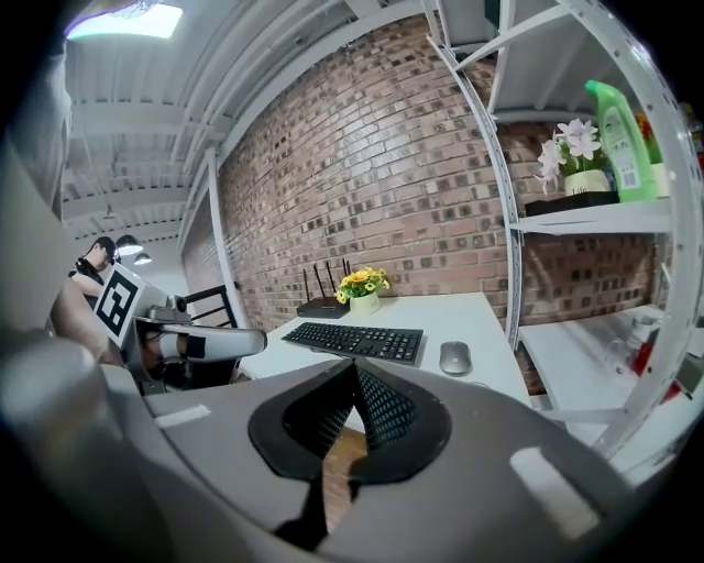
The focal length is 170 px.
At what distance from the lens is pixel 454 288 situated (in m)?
0.627

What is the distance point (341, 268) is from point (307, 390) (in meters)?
0.838

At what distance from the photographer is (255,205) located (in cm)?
117.9

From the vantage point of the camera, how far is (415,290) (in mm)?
718

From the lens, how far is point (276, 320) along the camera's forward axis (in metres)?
1.386

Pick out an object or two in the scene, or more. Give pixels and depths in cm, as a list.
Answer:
- grey mouse [453,356]: 27.9 cm
- black keyboard [354,341]: 41.7 cm

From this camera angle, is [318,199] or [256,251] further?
[256,251]

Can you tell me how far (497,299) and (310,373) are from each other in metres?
0.764

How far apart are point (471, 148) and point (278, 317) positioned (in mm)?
1653

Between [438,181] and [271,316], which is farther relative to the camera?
[271,316]

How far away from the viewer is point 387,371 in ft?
0.278

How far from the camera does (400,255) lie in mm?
715

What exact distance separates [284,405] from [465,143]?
839mm

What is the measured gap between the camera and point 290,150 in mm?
876

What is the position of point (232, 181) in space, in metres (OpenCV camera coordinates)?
(-1.241, -0.982, 1.330)

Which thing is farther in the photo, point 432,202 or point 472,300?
point 432,202

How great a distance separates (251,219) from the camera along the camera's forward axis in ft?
4.100

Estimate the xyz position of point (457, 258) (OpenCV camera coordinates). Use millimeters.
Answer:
(414, -75, 598)
